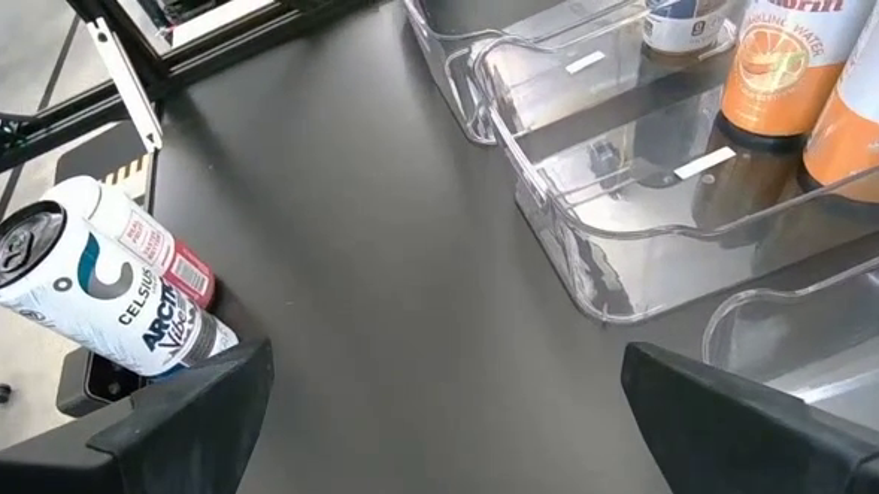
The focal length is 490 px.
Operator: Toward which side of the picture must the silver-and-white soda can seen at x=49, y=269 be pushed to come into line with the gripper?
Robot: right
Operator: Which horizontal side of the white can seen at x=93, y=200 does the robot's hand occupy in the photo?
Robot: right
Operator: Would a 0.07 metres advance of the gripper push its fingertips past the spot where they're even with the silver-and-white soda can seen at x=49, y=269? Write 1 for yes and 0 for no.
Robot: 0
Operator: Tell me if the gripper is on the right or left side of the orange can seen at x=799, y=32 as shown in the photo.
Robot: left
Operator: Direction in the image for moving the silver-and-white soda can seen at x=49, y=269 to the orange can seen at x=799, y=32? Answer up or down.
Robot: up
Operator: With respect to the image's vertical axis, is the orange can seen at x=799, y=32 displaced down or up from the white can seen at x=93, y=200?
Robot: up
